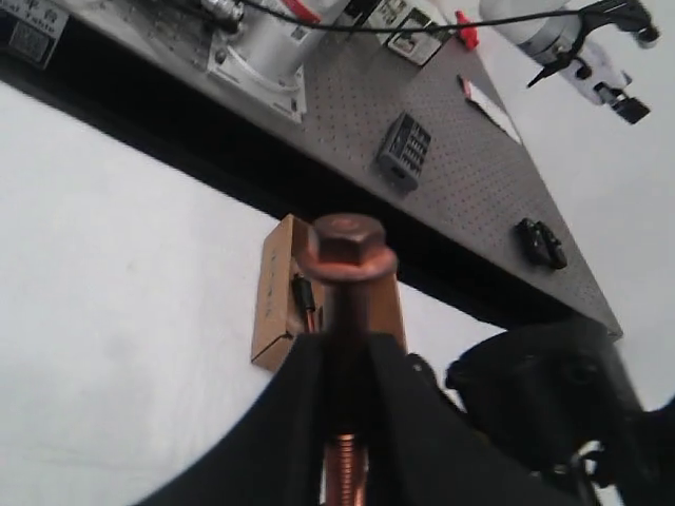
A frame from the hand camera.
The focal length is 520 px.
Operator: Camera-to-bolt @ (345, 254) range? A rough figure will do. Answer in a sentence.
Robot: The camera depth at the bolt @ (345, 254) is 98 millimetres.
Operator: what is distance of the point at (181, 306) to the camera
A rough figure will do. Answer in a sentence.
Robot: From where the picture was taken, the point at (181, 306) is about 445 millimetres away.
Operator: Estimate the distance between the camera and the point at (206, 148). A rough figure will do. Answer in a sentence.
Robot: From where the picture was taken, the point at (206, 148) is about 606 millimetres away.
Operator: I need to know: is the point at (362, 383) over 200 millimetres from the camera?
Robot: No
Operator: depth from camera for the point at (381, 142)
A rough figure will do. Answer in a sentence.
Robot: As far as I can tell, the point at (381, 142) is 775 millimetres from the camera.
